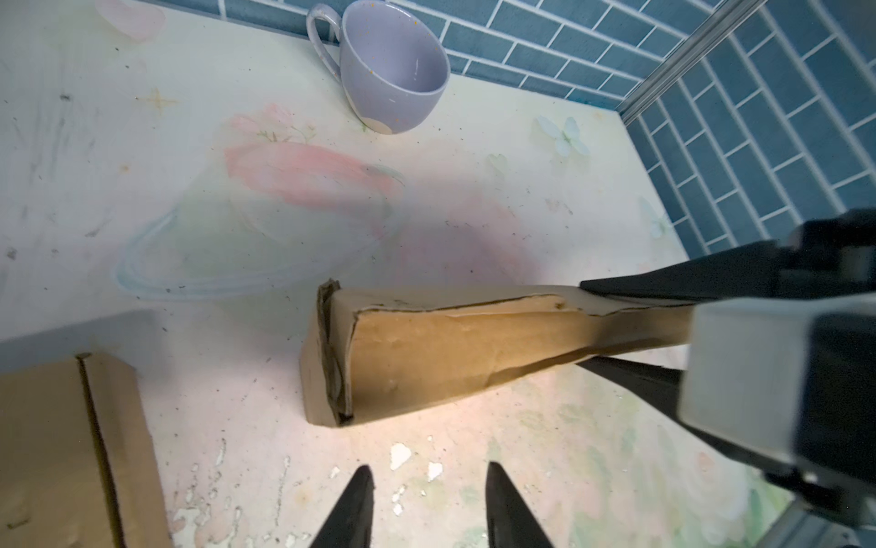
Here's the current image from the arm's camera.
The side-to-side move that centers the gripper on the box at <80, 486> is 17.7 centimeters left.
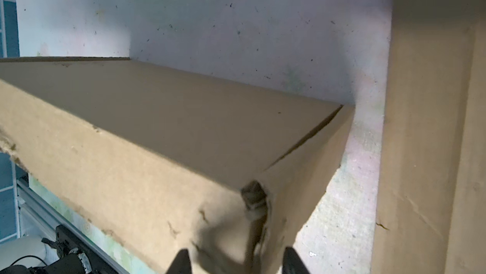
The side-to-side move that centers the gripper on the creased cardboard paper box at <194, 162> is 1.3 centimeters left.
